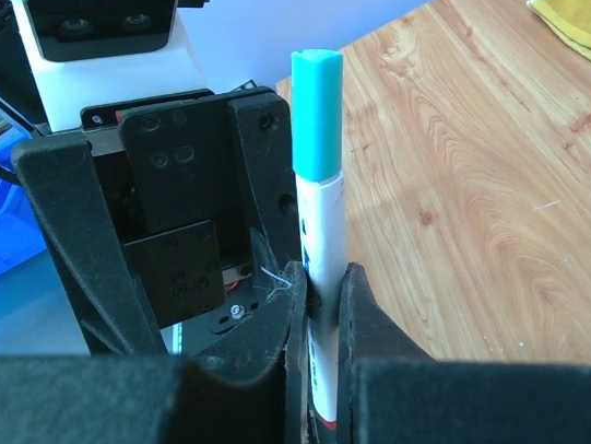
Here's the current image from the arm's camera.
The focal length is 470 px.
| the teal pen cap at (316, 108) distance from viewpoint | 0.105 m. |
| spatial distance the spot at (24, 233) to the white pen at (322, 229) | 0.672 m. |
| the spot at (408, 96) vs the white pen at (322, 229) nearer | The white pen at (322, 229). |
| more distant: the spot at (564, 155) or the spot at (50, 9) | The spot at (564, 155). |
